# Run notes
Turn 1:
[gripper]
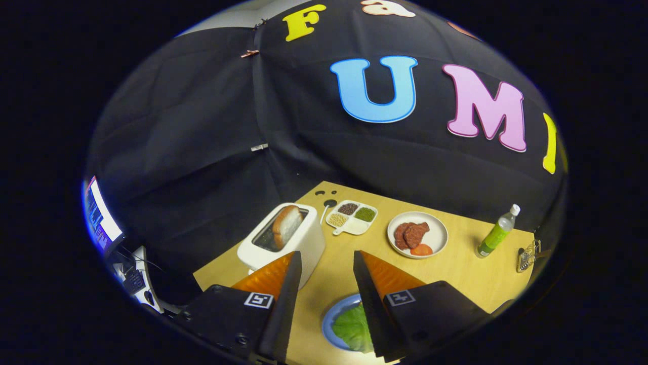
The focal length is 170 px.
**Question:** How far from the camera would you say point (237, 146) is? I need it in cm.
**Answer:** ~71.6 centimetres

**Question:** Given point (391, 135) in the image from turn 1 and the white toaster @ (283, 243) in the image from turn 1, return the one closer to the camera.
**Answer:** the white toaster @ (283, 243) in the image from turn 1

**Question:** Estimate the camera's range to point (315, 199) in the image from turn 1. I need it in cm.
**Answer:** ~68.3 centimetres

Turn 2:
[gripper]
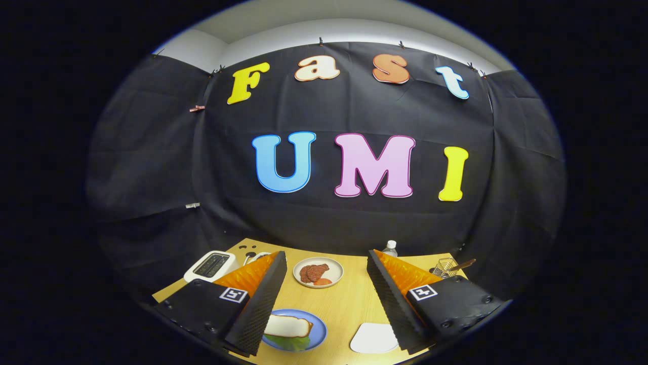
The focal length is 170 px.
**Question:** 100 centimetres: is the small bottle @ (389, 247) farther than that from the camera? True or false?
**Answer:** false

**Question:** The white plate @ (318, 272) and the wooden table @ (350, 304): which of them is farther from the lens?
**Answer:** the white plate

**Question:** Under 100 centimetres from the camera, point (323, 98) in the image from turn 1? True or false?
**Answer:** true

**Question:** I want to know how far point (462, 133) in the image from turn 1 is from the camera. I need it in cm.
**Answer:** ~37.3 centimetres

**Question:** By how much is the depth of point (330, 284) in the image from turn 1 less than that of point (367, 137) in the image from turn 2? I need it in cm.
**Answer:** 31.0 centimetres

